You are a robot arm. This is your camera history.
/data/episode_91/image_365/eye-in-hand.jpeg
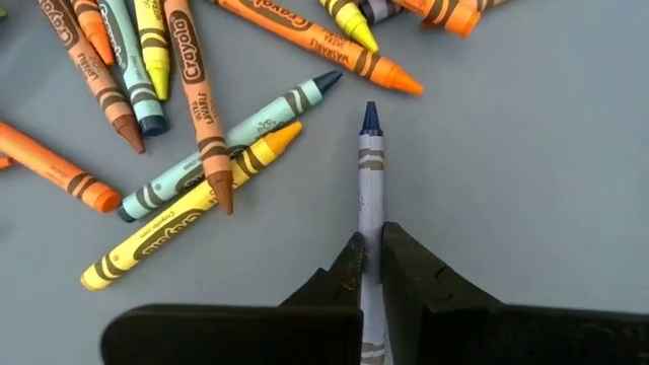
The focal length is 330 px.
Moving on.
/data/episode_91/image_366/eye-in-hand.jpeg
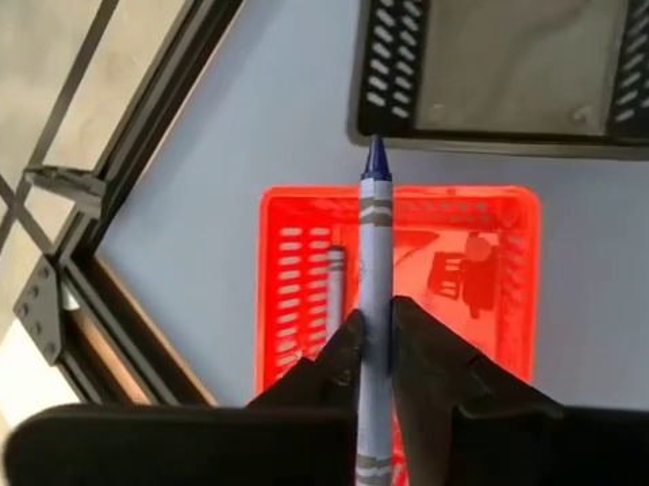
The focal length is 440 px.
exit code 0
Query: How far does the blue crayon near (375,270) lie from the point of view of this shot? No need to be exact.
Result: 10 centimeters
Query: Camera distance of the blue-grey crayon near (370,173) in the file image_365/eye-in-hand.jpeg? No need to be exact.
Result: 10 centimeters
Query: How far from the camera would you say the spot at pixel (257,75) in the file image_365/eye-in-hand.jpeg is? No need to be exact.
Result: 12 centimeters
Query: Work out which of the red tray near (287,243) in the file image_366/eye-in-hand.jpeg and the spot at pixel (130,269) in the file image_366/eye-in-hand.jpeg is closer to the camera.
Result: the red tray near (287,243) in the file image_366/eye-in-hand.jpeg
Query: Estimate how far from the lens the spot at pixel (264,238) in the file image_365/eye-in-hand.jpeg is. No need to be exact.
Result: 12 centimeters
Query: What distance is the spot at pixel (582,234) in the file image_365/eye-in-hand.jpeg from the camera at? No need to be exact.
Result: 11 centimeters
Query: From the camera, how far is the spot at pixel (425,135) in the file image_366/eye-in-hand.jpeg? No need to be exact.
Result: 22 centimeters
